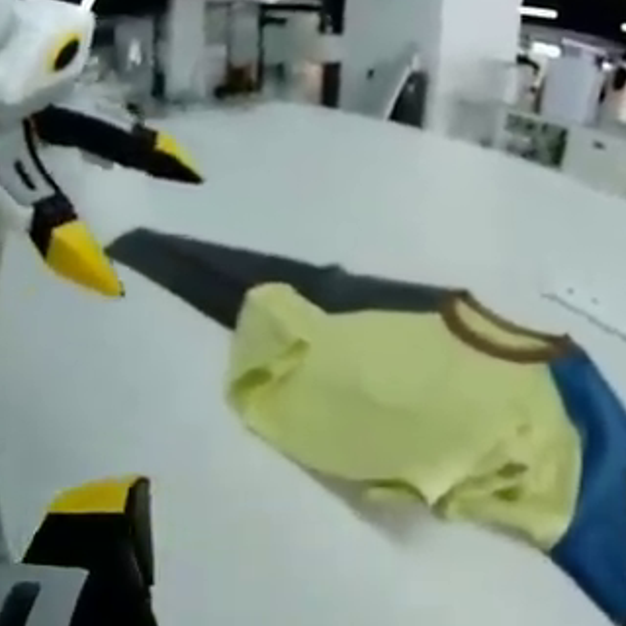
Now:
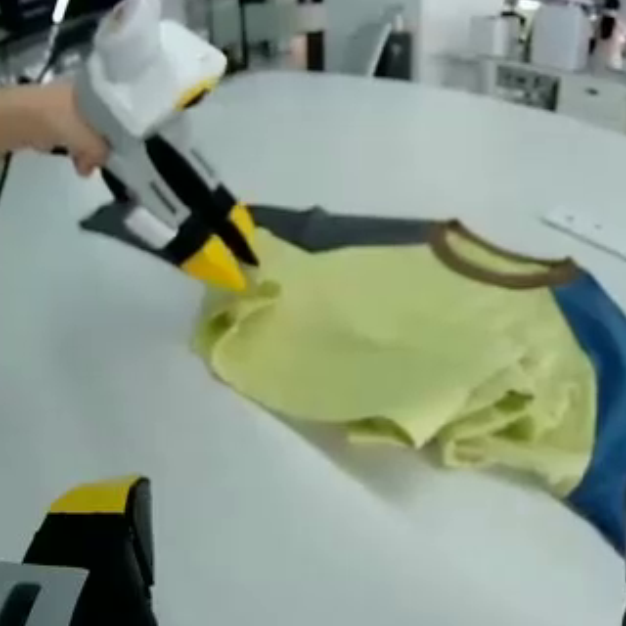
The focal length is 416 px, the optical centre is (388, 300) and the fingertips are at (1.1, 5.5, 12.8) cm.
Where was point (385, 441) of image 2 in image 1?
[398, 496]
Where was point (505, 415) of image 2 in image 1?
[502, 481]
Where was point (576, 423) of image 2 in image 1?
[561, 488]
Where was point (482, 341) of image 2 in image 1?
[484, 410]
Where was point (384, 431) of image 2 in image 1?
[400, 488]
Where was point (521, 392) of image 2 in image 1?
[518, 464]
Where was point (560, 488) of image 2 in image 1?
[544, 543]
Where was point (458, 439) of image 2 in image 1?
[461, 497]
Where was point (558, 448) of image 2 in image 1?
[544, 508]
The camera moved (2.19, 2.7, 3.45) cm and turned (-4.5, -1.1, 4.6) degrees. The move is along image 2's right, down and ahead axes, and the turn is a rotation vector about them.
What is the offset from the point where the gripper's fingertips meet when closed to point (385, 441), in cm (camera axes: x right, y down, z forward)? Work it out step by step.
In image 1: (398, 496)
Lens distortion: too large to triangulate
Depth ≈ 21.7 cm
Right of the camera ≈ -0.2 cm
Down from the camera ≈ 7.7 cm
Offset = (right, down, depth) − fingertips = (-0.2, 7.7, 21.7) − (1.1, 5.5, 12.8) = (-1.3, 2.2, 8.9) cm
If I closed now, would that point be between the fingertips? no
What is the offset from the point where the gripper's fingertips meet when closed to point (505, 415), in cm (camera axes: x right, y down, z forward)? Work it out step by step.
In image 1: (502, 481)
Lens distortion: too large to triangulate
Depth ≈ 19.9 cm
Right of the camera ≈ 6.0 cm
Down from the camera ≈ 5.8 cm
Offset = (right, down, depth) − fingertips = (6.0, 5.8, 19.9) − (1.1, 5.5, 12.8) = (4.9, 0.3, 7.1) cm
If I closed now, would that point be between the fingertips? no
